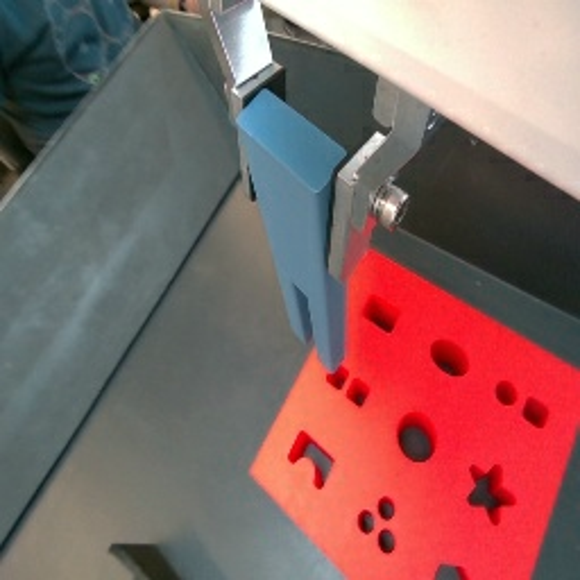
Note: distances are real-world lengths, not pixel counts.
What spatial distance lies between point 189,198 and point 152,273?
101mm

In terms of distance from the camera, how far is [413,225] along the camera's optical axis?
0.447m

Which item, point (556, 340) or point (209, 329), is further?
point (209, 329)

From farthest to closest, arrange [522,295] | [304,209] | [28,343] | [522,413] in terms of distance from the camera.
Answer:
[28,343]
[522,295]
[522,413]
[304,209]

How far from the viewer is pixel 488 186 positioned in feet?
1.128

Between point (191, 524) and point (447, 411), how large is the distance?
0.950 feet

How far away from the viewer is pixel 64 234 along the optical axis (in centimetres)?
47.2

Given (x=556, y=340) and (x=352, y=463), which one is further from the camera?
(x=556, y=340)

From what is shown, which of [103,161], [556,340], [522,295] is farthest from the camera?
[103,161]

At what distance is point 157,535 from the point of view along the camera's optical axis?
0.401 meters

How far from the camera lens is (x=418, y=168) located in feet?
1.270

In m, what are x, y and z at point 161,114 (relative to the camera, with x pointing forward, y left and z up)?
(0.524, 0.181, 0.196)

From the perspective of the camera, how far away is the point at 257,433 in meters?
0.415

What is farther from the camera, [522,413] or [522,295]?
[522,295]

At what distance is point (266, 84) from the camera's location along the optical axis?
4.99 inches

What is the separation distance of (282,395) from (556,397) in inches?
10.63

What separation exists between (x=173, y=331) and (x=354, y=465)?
0.286 m

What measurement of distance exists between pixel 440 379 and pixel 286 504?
17.3 centimetres

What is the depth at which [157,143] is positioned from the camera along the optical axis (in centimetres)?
52.1

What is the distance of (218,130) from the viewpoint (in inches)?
21.93

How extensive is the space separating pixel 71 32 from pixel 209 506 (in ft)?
2.358

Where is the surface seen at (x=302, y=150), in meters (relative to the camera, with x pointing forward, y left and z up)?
(0.113, -0.006, 0.033)

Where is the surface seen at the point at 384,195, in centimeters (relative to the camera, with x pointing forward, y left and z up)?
(10.2, -2.9, 2.0)
